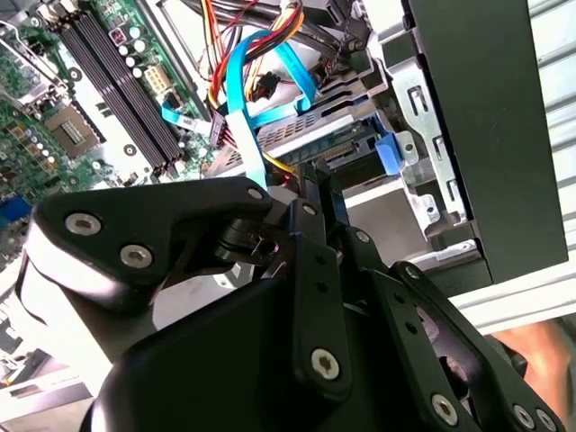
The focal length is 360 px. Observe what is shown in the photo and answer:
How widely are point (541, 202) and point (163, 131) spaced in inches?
11.11

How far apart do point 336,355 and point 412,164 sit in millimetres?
124

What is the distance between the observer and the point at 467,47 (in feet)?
0.42

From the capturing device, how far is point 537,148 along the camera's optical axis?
0.14m

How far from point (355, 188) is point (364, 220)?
100mm

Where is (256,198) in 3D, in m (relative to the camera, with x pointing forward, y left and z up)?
(0.112, 0.010, 0.005)

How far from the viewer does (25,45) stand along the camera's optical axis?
27.8 cm

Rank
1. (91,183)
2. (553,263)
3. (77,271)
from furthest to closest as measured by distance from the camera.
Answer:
(91,183), (553,263), (77,271)

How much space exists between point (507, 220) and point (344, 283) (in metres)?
0.10

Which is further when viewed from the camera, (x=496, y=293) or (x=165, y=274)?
(x=496, y=293)

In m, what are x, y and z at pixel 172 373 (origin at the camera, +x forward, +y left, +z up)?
(0.058, 0.019, -0.026)

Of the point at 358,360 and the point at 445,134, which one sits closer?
the point at 358,360

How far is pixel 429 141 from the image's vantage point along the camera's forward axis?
15.3cm

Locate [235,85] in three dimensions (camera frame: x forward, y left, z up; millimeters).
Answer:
(156, 22, 56)

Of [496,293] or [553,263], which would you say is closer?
[553,263]

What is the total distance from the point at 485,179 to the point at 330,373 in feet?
0.42

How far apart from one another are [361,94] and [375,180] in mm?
58

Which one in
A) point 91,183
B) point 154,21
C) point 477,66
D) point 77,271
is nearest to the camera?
point 77,271

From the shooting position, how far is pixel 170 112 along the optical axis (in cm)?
26.5

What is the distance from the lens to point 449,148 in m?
0.15

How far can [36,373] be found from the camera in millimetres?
335

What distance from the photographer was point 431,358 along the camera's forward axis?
0.257 ft

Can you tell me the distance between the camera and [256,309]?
0.08m
